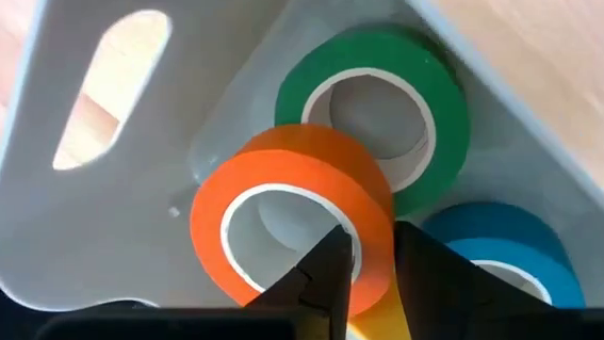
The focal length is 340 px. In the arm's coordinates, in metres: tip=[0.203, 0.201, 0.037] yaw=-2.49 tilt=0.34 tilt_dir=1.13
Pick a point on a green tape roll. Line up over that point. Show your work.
Green tape roll: at (390, 53)
Where the gripper would land: (370, 234)
Gap right in the picture ~ -0.003 m
Gap up in the picture ~ 0.051 m
Picture right, in the arm's axes = (cos(yaw), sin(yaw)) = (cos(-2.49), sin(-2.49)) = (-0.795, -0.606)
Picture up, in the arm's axes = (-sin(yaw), cos(yaw)) = (0.606, -0.795)
Move = gap right * picture right + gap up * picture up = -0.003 * (-0.795, -0.606) + 0.051 * (0.606, -0.795) = (0.033, -0.039) m
Goal = tip + move = (0.203, 0.201) + (0.033, -0.039) = (0.236, 0.162) m
Length of the move = sqrt(0.033**2 + (-0.039)**2) = 0.051 m
Already lined up (within 0.02 m)? 0.051 >= 0.02, so no
